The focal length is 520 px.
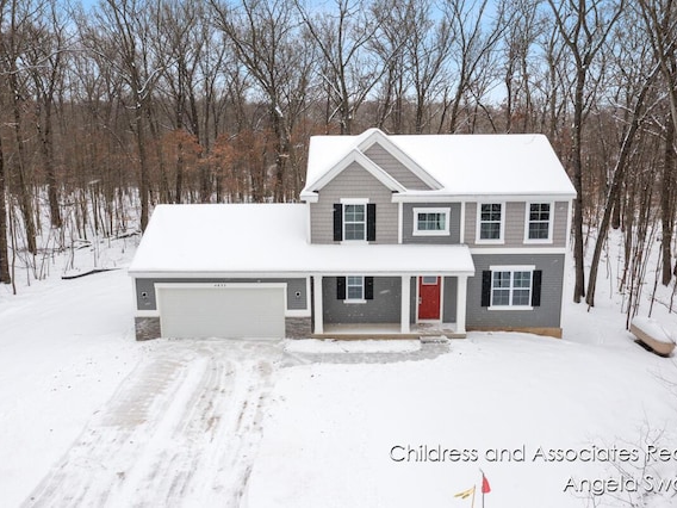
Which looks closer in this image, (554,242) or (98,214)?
(554,242)

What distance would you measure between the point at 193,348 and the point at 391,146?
8083 millimetres

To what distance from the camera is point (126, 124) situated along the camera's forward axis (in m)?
41.3

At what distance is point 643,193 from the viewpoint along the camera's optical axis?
22.9 meters

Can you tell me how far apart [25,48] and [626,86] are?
1080 inches

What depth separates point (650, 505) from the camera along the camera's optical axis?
27.5 ft

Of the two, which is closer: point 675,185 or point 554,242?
point 554,242

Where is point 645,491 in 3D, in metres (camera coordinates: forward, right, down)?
(8.64, 5.14, 3.98)

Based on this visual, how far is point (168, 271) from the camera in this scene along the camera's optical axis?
1461 cm

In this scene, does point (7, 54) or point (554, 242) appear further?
point (7, 54)

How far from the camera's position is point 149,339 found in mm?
15005

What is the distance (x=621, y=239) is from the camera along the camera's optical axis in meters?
28.2

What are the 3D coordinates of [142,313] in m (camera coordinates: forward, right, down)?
(14.90, -5.65, 1.70)

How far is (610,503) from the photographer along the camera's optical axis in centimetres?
832

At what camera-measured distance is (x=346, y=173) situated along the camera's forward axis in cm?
1518

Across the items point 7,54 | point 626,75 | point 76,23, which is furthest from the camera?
point 76,23

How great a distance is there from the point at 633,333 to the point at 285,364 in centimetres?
1093

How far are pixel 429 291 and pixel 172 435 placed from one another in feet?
28.6

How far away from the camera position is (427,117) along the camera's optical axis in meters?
37.5

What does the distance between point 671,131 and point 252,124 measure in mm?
26704

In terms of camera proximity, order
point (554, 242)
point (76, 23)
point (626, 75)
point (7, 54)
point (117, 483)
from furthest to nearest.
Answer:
point (76, 23), point (7, 54), point (626, 75), point (554, 242), point (117, 483)

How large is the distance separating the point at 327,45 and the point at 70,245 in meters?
17.2

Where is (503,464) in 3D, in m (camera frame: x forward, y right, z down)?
(9.19, 2.94, 3.75)
